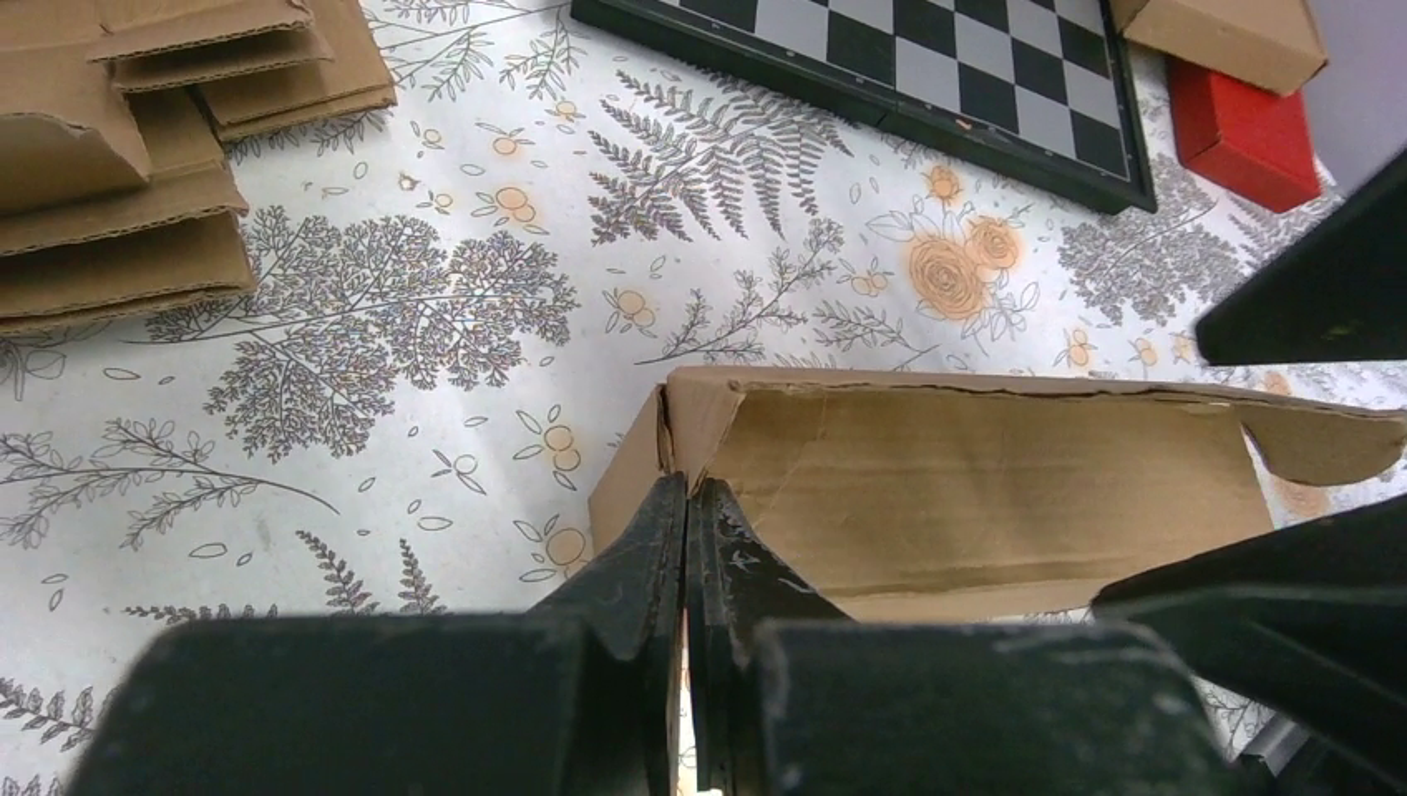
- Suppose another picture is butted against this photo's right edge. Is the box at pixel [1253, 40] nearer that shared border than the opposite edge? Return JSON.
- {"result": "yes"}
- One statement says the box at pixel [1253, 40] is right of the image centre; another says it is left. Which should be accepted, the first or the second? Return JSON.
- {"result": "the first"}
